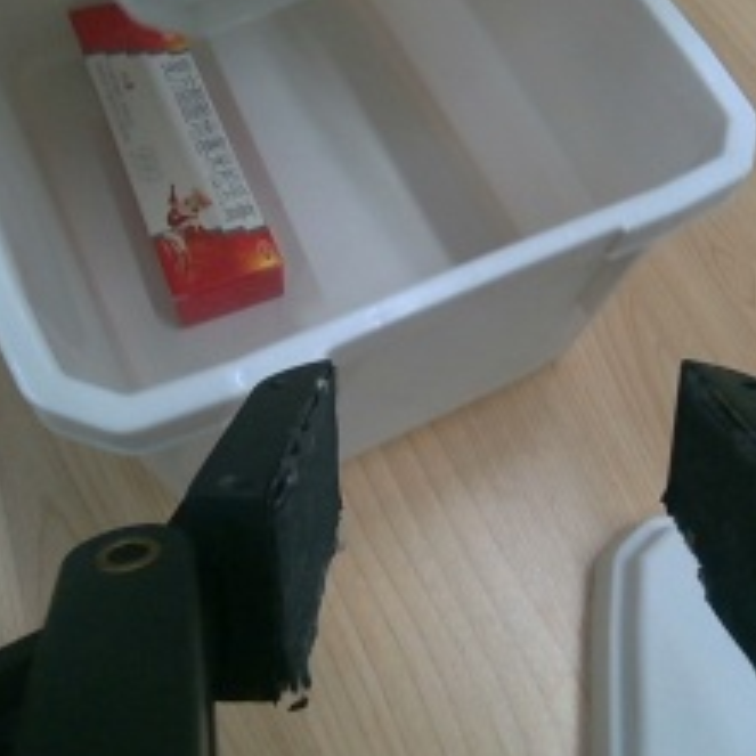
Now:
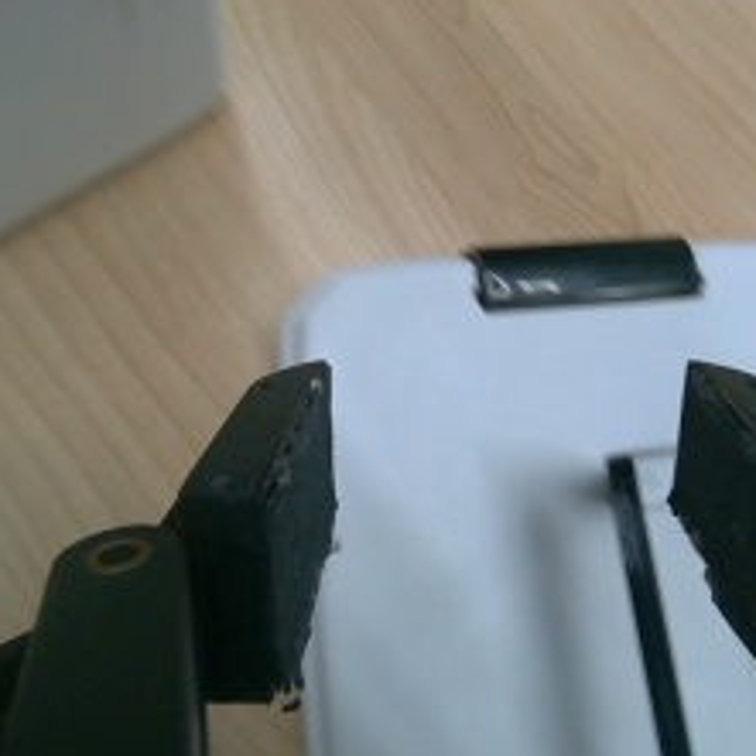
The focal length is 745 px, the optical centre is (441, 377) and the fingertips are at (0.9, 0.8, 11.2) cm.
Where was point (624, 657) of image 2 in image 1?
out of view
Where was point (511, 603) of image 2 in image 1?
out of view
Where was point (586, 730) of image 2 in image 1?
out of view
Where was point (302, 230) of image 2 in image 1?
[614, 466]
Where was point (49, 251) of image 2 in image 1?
[419, 457]
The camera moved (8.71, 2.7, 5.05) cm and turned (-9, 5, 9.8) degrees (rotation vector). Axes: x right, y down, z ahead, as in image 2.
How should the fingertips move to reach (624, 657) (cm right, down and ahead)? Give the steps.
Match in image 1: out of view, so can't triangulate
Depth by eye ~ 19.2 cm
Right of the camera = (x - centre x) * depth / focal length = (624 - 441) * 19.2 / 745 = 4.7 cm
Down from the camera = (y - centre y) * depth / focal length = (657 - 377) * 19.2 / 745 = 7.2 cm
From the fingertips = (right, down, depth) - fingertips = (4.7, 7.2, 19.2) - (0.9, 0.8, 11.2) = (3.8, 6.4, 8.0) cm
Between the fingers? no
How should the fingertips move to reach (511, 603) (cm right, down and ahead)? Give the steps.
Match in image 1: out of view, so can't triangulate
Depth by eye ~ 19.0 cm
Right of the camera = (x - centre x) * depth / focal length = (511 - 441) * 19.0 / 745 = 1.8 cm
Down from the camera = (y - centre y) * depth / focal length = (603 - 377) * 19.0 / 745 = 5.8 cm
From the fingertips = (right, down, depth) - fingertips = (1.8, 5.8, 19.0) - (0.9, 0.8, 11.2) = (0.9, 5.0, 7.8) cm
Between the fingers? no
